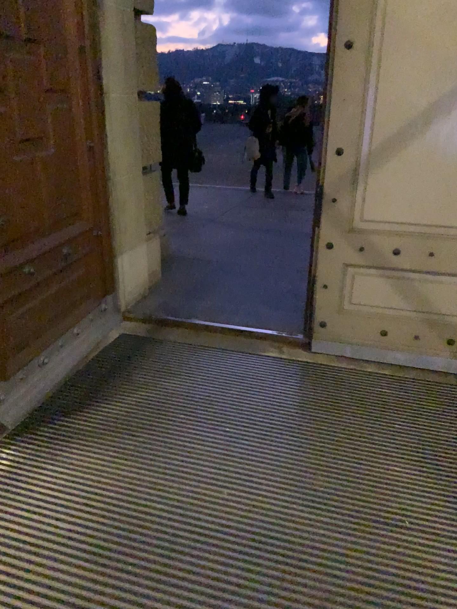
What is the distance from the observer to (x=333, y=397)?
274cm

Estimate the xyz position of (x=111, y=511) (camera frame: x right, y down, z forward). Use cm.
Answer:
(-45, 83, 197)

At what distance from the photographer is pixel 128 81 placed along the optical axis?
3404 millimetres

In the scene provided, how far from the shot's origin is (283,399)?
2.71 metres

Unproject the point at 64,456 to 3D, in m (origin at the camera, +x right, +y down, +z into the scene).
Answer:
(-0.73, 0.71, 2.26)

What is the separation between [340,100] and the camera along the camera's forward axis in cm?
270

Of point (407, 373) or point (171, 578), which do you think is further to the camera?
point (407, 373)

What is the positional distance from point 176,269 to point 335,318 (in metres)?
1.87

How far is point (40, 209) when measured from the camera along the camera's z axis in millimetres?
2553

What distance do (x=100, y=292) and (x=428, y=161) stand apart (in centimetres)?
213

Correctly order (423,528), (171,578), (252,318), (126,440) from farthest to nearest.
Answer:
(252,318)
(126,440)
(423,528)
(171,578)

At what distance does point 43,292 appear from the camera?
8.65ft

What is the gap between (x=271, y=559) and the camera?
1.77m

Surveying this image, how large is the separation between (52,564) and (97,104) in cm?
244

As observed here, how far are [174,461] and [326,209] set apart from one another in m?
1.63

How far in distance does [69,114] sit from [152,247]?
1.48 meters

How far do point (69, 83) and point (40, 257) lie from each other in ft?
3.15

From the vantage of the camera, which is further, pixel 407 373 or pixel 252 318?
pixel 252 318

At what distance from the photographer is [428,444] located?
2.36m

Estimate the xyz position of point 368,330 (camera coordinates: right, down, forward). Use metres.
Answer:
(0.87, 0.20, 3.11)

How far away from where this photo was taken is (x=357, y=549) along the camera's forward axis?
181cm

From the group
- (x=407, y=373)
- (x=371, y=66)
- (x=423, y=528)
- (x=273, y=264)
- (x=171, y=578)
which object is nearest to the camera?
(x=171, y=578)

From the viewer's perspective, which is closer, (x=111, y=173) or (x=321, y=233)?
(x=321, y=233)
